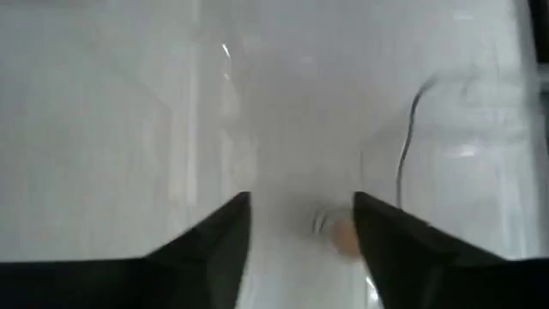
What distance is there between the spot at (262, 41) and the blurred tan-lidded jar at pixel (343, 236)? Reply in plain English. The real-world distance between the spot at (262, 41) and the blurred tan-lidded jar at pixel (343, 236) is approximately 19 centimetres.
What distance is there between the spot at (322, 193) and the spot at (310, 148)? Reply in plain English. The real-world distance between the spot at (322, 193) and the spot at (310, 148) is approximately 4 centimetres.
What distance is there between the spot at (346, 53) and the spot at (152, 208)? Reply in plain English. The real-world distance between the spot at (346, 53) and the spot at (152, 208) is approximately 23 centimetres.
